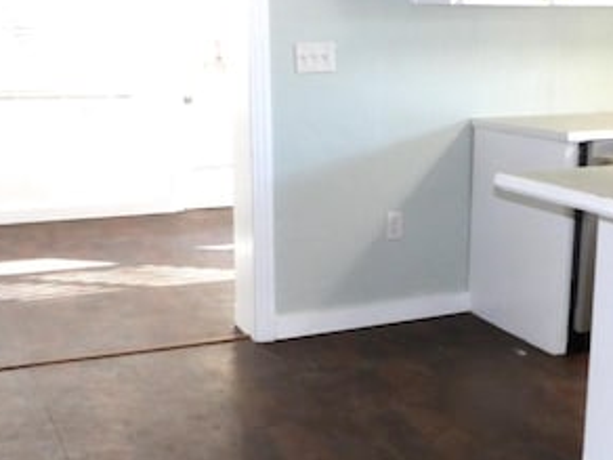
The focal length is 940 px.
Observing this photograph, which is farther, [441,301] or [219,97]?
[219,97]

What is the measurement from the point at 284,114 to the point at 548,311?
1284 millimetres

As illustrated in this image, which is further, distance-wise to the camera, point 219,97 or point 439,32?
point 219,97

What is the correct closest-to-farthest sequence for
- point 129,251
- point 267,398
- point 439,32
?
1. point 267,398
2. point 439,32
3. point 129,251

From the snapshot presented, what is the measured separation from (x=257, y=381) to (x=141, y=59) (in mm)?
3688

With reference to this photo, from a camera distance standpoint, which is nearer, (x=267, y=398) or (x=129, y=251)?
(x=267, y=398)

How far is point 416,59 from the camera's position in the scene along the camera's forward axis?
12.7 feet

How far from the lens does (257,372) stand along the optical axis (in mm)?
3504

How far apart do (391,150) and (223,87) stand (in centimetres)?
315

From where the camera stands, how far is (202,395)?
129 inches

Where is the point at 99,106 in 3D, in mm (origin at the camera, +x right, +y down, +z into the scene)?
(-1389, -834, 6435)

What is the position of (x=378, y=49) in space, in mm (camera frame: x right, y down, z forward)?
(294, -727, 3788)

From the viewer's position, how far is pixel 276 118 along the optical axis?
12.0 feet

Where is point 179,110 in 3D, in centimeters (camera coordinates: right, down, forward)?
(-89, -84, 667)

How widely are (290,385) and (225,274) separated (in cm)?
168

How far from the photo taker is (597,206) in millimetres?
2004

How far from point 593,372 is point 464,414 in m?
0.65

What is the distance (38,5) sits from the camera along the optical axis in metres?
6.26

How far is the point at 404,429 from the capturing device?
2984 mm

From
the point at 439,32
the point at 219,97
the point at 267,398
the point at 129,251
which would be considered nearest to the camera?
the point at 267,398

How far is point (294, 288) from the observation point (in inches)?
152

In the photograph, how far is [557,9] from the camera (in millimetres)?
4070

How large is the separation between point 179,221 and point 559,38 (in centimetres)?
312
